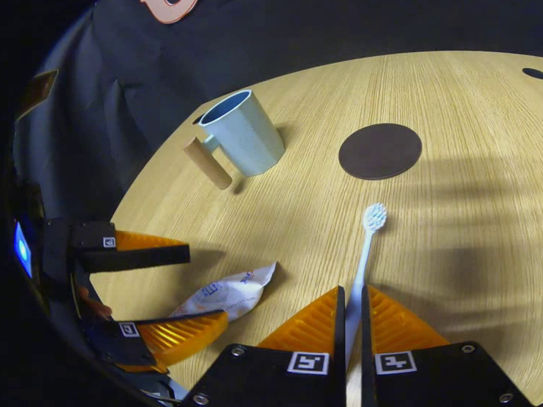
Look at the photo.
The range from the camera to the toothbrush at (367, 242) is 0.15 m.
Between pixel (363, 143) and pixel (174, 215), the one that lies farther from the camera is pixel (174, 215).
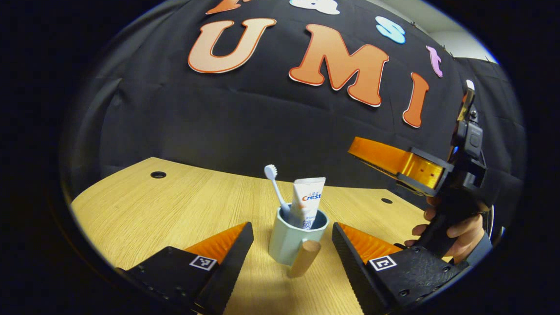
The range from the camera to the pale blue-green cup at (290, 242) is 0.18 m.
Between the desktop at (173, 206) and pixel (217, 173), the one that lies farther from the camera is pixel (217, 173).
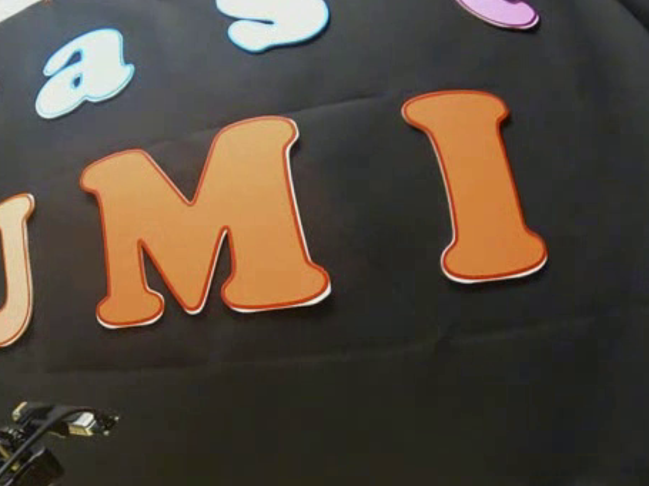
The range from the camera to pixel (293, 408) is 0.57 m.
